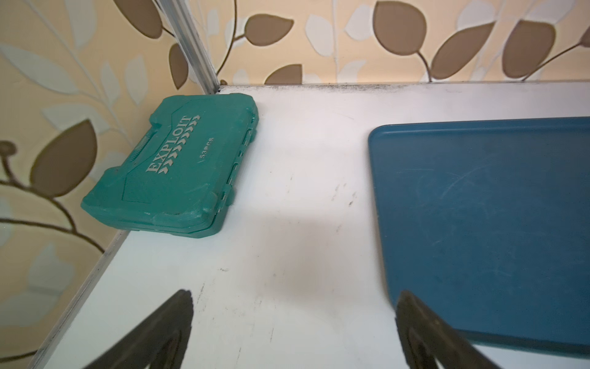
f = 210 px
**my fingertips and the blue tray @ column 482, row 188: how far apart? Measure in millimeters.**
293 millimeters in a straight line.

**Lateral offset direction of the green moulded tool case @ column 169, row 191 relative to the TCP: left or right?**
That's left.

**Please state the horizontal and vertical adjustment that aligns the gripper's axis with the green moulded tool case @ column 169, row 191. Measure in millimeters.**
Go 160 millimeters left and 39 millimeters down.

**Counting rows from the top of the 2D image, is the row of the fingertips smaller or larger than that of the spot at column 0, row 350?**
The row number is smaller for the fingertips.

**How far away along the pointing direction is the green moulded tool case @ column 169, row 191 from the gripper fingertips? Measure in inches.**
The green moulded tool case @ column 169, row 191: 6.6 inches.

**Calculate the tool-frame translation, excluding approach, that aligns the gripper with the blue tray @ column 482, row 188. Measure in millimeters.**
Go 238 millimeters right and 35 millimeters down.

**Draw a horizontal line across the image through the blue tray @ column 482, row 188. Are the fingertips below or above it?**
In the image, the fingertips are below the blue tray @ column 482, row 188.

